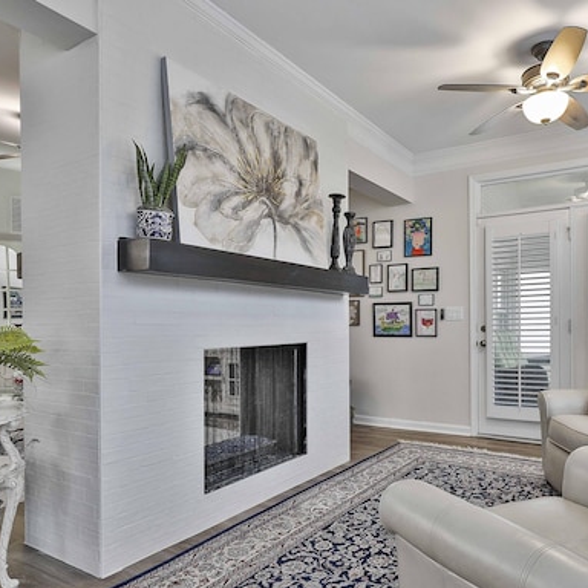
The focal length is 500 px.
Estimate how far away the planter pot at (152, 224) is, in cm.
217.8
